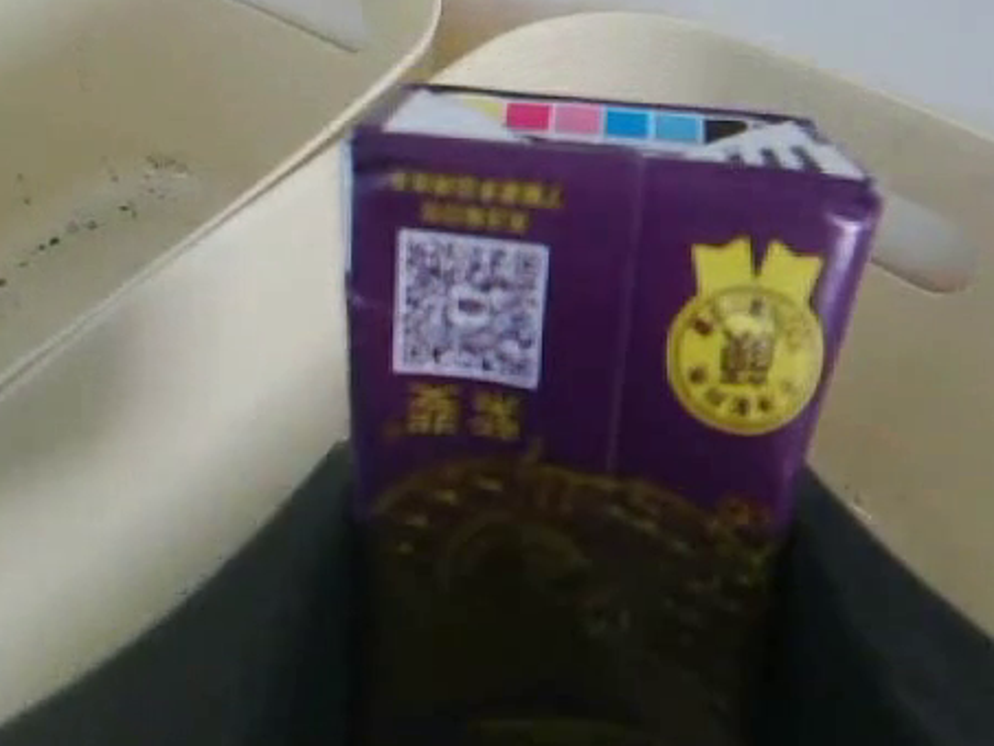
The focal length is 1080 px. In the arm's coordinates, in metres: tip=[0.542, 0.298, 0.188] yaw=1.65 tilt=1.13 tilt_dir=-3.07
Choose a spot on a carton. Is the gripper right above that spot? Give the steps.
Carton: pixel (595, 387)
Going straight down, the gripper lands at: (564, 519)
Error right in the picture ≈ 0.001 m
Error up in the picture ≈ -0.010 m (measured in the arm's xy plane; from this camera angle, the point appears above the landing spot)
Picture right, in the arm's axes = (cos(yaw), sin(yaw)) = (cos(1.65), sin(1.65)) = (-0.079, 0.997)
Picture up, in the arm's axes = (-sin(yaw), cos(yaw)) = (-0.997, -0.079)
Move = error right · picture right + error up · picture up = 0.001 · (-0.079, 0.997) + (-0.010) · (-0.997, -0.079) = (0.010, 0.002) m
Goal = tip + move = (0.542, 0.298) + (0.010, 0.002) = (0.552, 0.300) m
Length of the move = √(0.010² + 0.002²) = 0.010 m
Lined up (within 0.02 m)? 0.010 < 0.02, so yes
